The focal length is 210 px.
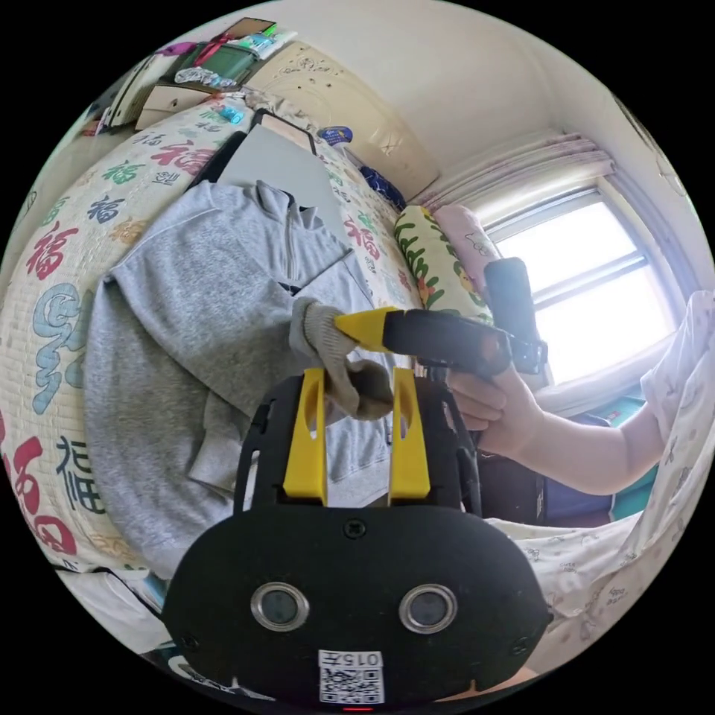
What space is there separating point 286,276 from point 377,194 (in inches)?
75.51

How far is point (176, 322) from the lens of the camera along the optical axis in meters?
0.25

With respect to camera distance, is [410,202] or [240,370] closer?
[240,370]

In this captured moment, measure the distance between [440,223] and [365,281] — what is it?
1216mm

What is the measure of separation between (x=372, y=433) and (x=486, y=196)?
239.9 centimetres

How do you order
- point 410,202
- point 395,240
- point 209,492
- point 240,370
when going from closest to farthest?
point 209,492, point 240,370, point 395,240, point 410,202

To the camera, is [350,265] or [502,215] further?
[502,215]

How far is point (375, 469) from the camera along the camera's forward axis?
0.47m

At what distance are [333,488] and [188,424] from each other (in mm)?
287

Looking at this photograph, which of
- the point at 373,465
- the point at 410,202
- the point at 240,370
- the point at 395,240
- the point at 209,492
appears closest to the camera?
the point at 209,492

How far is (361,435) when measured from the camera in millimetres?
486

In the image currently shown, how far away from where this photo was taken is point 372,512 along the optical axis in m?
0.05

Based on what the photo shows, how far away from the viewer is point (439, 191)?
1839mm

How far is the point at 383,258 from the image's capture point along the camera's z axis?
1042 mm

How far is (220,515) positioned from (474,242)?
178.0 cm

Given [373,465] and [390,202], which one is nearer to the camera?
[373,465]

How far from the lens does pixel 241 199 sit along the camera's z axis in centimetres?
40.7

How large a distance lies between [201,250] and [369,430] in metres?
0.56

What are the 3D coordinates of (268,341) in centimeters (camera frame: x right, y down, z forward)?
(-17.0, -4.5, 36.5)

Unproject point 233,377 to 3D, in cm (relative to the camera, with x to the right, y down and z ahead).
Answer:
(-20.4, 1.9, 30.1)

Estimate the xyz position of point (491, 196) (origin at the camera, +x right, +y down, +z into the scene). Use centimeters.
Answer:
(129.4, -167.2, 141.0)

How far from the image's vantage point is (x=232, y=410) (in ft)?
0.95

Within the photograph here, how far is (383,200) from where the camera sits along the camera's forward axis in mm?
1731
